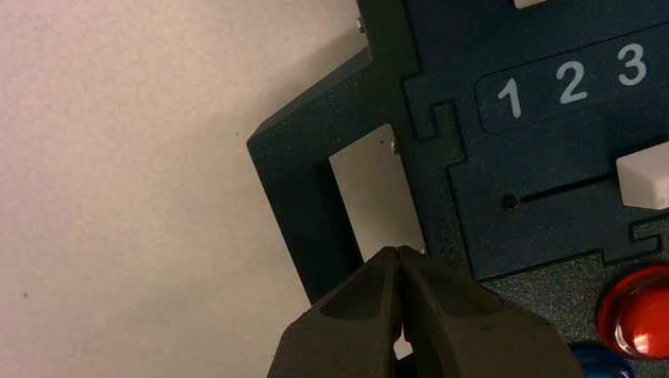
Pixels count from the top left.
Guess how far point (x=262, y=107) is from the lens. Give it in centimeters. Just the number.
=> 20.0
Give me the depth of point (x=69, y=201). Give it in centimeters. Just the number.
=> 22.1
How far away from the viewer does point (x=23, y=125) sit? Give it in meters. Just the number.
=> 0.208
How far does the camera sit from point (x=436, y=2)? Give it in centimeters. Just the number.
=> 9.8
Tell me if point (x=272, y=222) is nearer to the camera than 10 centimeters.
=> No
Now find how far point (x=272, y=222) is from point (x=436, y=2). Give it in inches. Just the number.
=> 5.7
